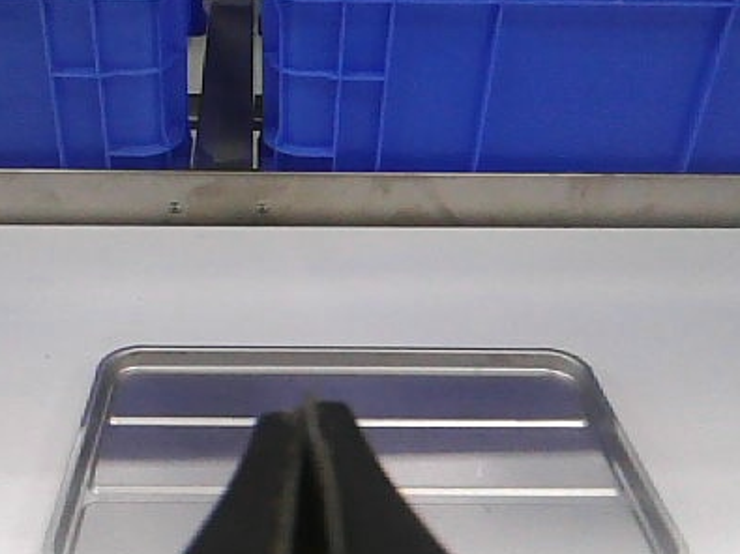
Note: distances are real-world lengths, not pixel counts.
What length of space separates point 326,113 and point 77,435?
265mm

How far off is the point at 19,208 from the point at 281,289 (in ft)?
0.626

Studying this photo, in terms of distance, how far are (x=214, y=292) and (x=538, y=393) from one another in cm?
18.6

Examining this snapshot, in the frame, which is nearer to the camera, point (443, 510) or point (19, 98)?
point (443, 510)

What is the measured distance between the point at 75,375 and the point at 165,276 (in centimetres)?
10.4

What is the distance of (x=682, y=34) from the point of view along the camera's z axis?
1.835 feet

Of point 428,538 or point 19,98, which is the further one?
point 19,98

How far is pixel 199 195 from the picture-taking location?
0.589 metres

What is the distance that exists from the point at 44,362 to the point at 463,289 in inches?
9.31

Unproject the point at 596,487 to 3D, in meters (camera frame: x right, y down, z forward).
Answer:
(0.093, 0.086, 0.398)

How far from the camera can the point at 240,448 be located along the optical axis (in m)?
0.402

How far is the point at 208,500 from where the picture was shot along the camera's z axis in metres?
0.372

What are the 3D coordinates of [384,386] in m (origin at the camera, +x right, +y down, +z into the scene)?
(0.007, 0.052, 0.449)

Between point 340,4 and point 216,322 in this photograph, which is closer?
point 216,322

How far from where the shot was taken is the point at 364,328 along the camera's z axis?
49.7cm

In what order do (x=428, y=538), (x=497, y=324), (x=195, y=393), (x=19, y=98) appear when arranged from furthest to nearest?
1. (x=19, y=98)
2. (x=497, y=324)
3. (x=195, y=393)
4. (x=428, y=538)

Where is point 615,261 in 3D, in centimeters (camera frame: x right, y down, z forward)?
(14.9, -1.0, 58.1)

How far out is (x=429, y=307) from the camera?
52.0cm

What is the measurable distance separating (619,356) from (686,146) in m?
0.187

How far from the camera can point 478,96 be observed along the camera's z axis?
1.890 feet

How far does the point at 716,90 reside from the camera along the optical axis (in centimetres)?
58.6

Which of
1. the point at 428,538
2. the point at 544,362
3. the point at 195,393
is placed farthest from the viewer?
the point at 544,362

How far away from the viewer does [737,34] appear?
56.2cm
